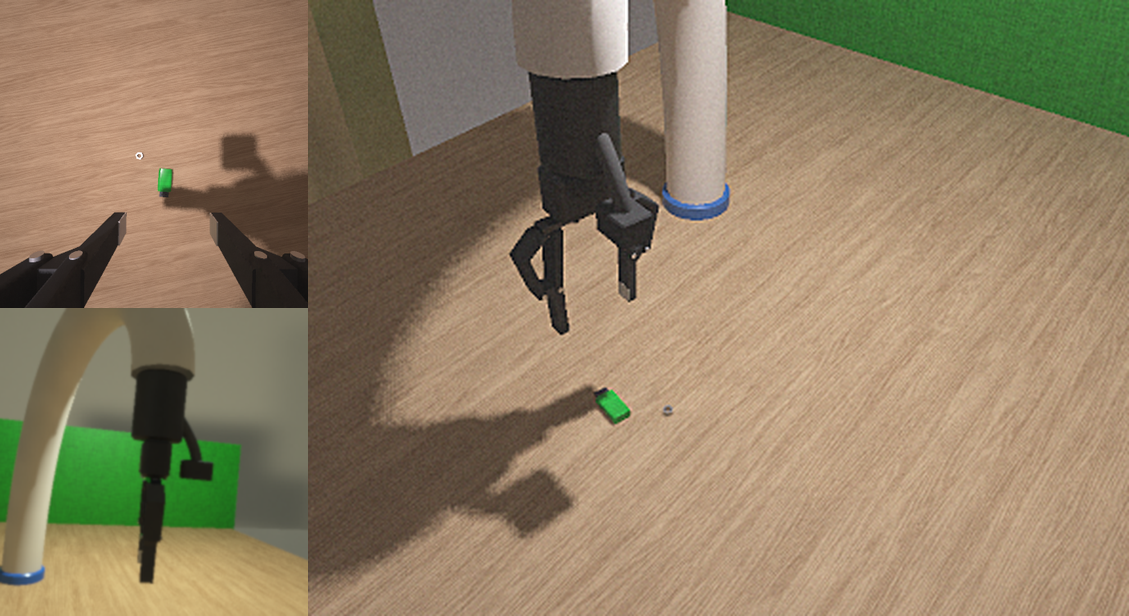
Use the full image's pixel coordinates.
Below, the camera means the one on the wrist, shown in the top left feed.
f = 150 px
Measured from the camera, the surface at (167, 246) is 0.24 meters away.
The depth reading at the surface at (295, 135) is 0.22 meters.
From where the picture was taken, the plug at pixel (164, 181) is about 0.23 meters away.
